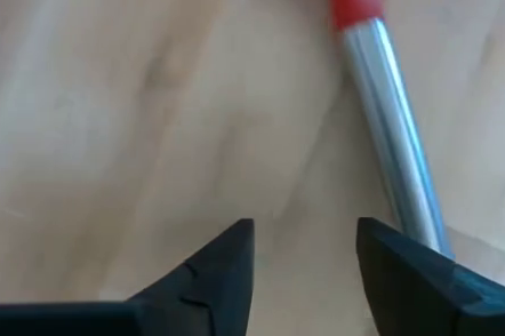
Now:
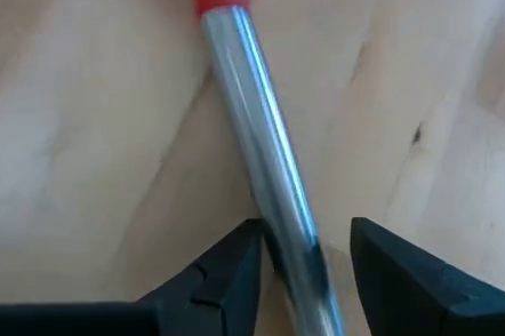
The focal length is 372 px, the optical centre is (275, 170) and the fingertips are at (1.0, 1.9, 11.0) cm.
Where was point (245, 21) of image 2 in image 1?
[380, 29]
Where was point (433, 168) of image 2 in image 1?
out of view
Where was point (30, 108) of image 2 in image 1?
[203, 114]
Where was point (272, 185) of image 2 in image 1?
[401, 176]
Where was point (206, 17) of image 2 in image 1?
[345, 31]
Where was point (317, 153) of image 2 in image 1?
[443, 142]
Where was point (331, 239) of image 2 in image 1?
[453, 221]
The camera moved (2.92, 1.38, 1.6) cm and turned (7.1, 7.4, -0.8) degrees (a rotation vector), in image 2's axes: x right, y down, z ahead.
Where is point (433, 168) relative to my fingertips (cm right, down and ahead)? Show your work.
Same point in image 1: out of view, so can't triangulate
Estimated depth ≈ 14.3 cm
Right of the camera = (x - centre x) × depth / focal length = (433 - 275) × 14.3 / 372 = 6.1 cm
Down from the camera = (y - centre y) × depth / focal length = (168 - 170) × 14.3 / 372 = -0.1 cm
From the fingertips = (right, down, depth) - fingertips = (6.1, -0.1, 14.3) - (1.0, 1.9, 11.0) = (5.1, -2.0, 3.3) cm
If I closed now, would that point be between the fingertips? no
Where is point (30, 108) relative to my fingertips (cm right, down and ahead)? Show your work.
Same point in image 1: (203, 114)
Lens distortion: small
With the camera's turn undone = (203, 114) rotated by (-7.1, -7.4, 0.8) degrees = (153, 158)
Parallax in x = 153 - 30 = 123 px
Pixels from centre = 153 - 275 = -122 px
Depth = (focal length × move right - pixels from centre × move ahead) / parallax = (372 × 2.92 - (-122) × 1.6) / 123 = (1086.24 - (-195.2)) / 123 = 1281.44 / 123 = 10.4 cm
Right of the camera ≈ -7.0 cm
Down from the camera ≈ -1.8 cm
From the fingertips = (right, down, depth) - fingertips = (-7.0, -1.8, 10.4) - (1.0, 1.9, 11.0) = (-8.0, -3.7, -0.6) cm
If I closed now, would that point be between the fingertips? no
